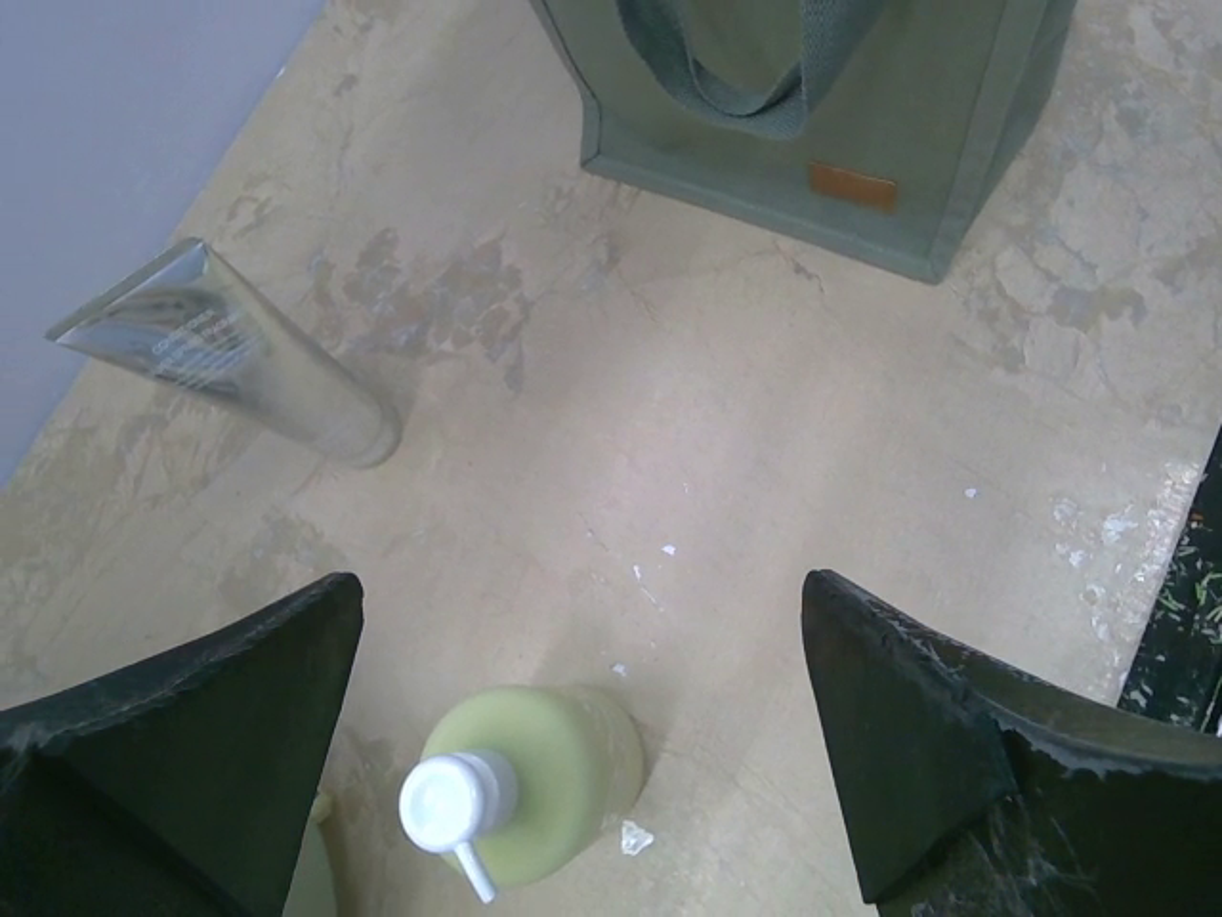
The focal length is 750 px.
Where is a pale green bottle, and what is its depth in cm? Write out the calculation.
Position in the image: (527, 772)
Endpoints: (460, 706), (581, 850)
Size in pixels = sqrt((581 - 460)^2 + (850 - 706)^2) = 188 px
Real size ≈ 7.4 cm
Distance from the camera = focal length * real size / size in pixels = 750 * 7.4 / 188 = 29.5 cm
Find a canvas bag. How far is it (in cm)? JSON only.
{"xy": [854, 128], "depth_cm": 36.6}
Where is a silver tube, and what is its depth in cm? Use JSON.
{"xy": [184, 323], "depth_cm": 32.8}
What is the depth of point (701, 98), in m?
0.324
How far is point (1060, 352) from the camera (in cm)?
40.6
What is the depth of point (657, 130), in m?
0.455
